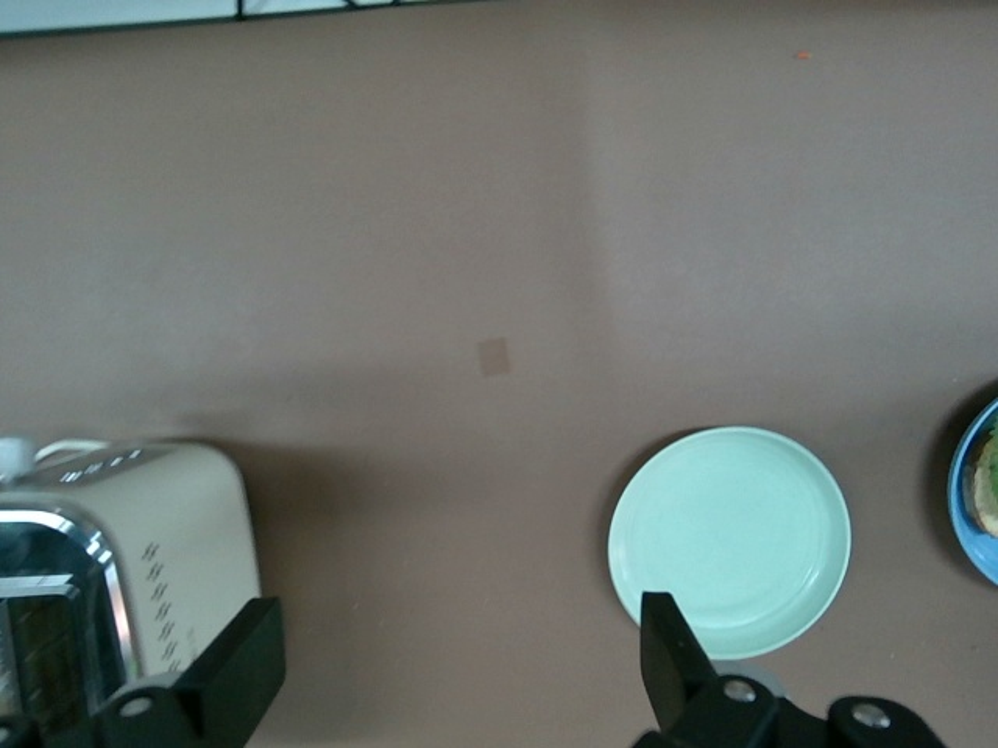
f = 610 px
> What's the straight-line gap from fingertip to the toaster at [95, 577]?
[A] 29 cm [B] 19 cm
A
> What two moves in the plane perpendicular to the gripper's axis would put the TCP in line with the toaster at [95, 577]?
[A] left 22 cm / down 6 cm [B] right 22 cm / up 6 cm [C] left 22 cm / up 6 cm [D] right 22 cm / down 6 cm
A
